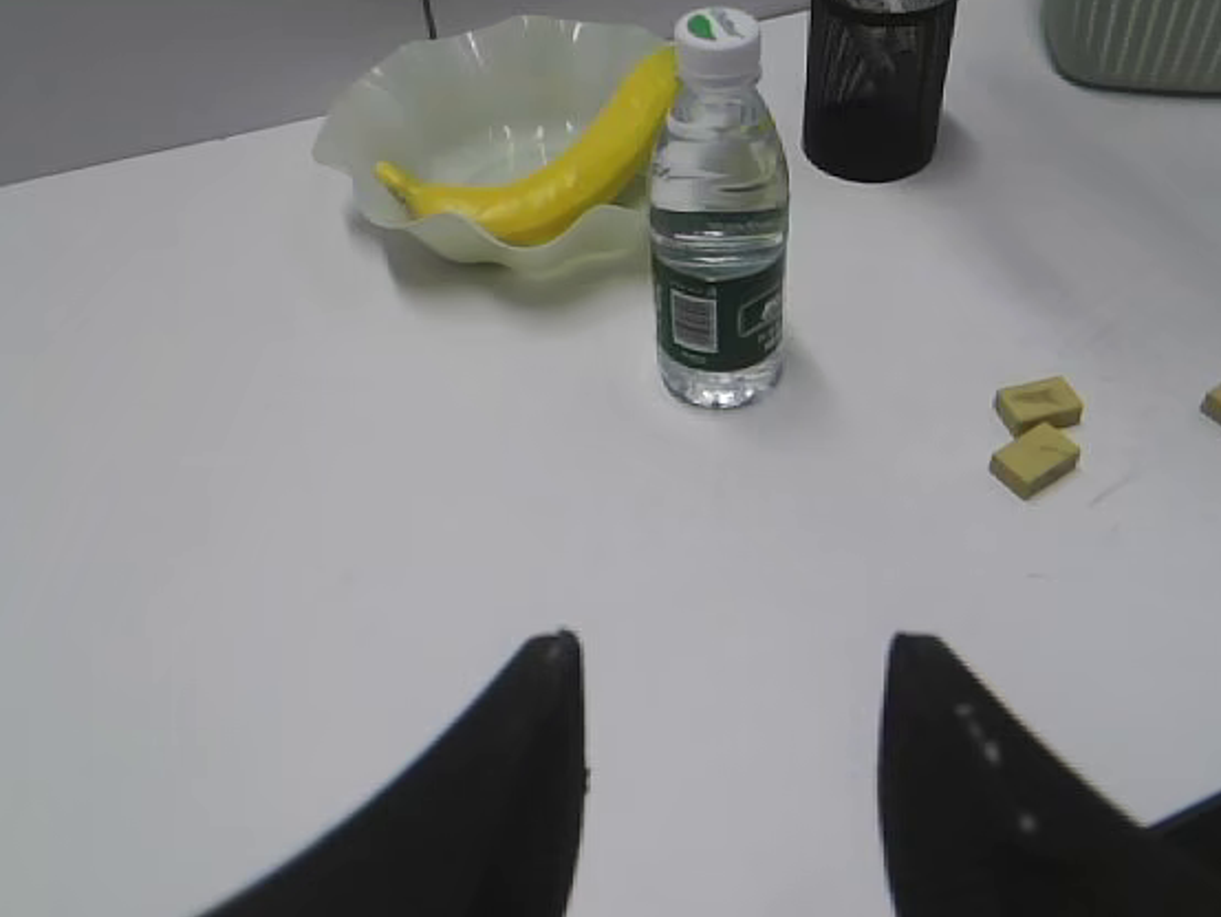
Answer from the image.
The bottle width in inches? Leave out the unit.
2.1
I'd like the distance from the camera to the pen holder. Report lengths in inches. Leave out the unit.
22.4
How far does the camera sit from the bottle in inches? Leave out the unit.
16.1
